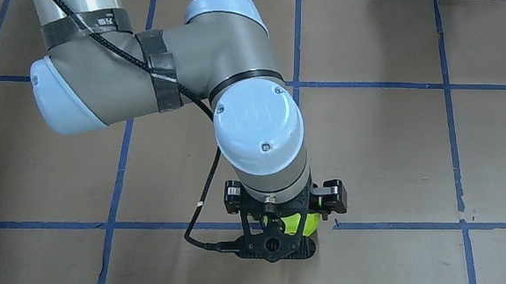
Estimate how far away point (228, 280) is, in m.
0.810
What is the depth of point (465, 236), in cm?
85.9
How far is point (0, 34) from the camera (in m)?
0.993
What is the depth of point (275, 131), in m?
0.524
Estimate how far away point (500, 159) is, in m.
0.922
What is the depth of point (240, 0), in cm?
61.0
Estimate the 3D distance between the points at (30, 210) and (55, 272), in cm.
10.2
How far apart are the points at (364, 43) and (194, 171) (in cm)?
35.2
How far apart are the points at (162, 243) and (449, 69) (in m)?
0.517
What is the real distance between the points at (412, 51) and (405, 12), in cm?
8.1
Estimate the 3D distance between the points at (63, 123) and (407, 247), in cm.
47.5
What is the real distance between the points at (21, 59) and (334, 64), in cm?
49.6
